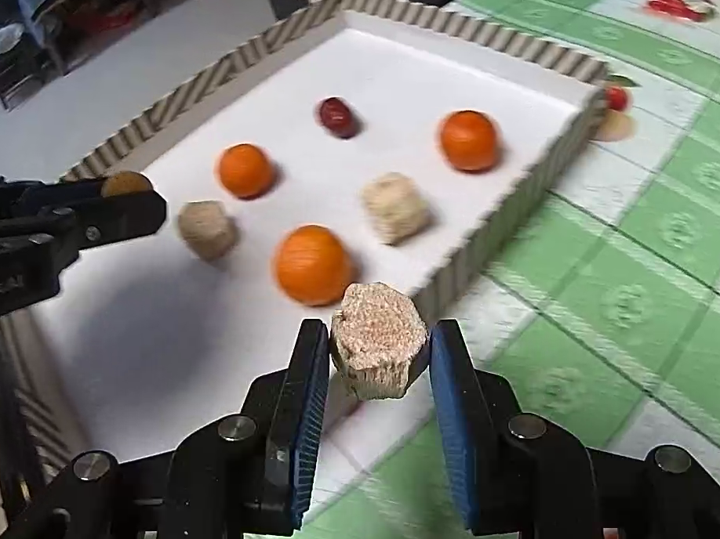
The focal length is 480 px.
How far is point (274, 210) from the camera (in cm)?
25.9
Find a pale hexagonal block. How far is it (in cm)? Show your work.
Location: (379, 347)
Edge pixels: (375, 282), (384, 399)
Apparent span = √((384 - 375)² + (399 - 282)²) = 117 px
True span ≈ 3.0 cm
Distance = focal length × true span / apparent span = 480 × 3.0 / 117 = 12.3 cm
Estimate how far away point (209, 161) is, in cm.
30.0
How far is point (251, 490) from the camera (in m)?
0.069
